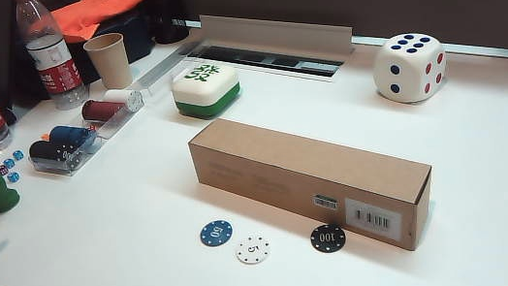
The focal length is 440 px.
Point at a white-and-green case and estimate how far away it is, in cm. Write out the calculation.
Location: (206, 90)
Endpoints: (172, 91), (239, 91)
Size in pixels = 239 − 172 = 67 px
True size ≈ 11.6 cm
Distance from the camera = focal length × true size ÷ size in pixels = 440 × 11.6 ÷ 67 = 76.2 cm
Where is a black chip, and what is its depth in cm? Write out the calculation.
Location: (327, 239)
Endpoints: (310, 238), (345, 238)
Size in pixels = 345 − 310 = 35 px
True size ≈ 3.8 cm
Distance from the camera = focal length × true size ÷ size in pixels = 440 × 3.8 ÷ 35 = 47.8 cm
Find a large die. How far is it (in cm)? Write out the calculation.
Location: (409, 69)
Endpoints: (373, 68), (446, 68)
Size in pixels = 446 − 373 = 73 px
True size ≈ 10.9 cm
Distance from the camera = focal length × true size ÷ size in pixels = 440 × 10.9 ÷ 73 = 65.7 cm
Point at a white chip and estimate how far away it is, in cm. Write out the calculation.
Location: (252, 249)
Endpoints: (242, 262), (265, 238)
Size in pixels = √((265 − 242)² + (262 − 238)²) = 33 px
True size ≈ 3.8 cm
Distance from the camera = focal length × true size ÷ size in pixels = 440 × 3.8 ÷ 33 = 50.7 cm
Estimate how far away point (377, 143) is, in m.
0.614
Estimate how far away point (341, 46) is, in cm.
83.8
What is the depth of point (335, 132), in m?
0.650
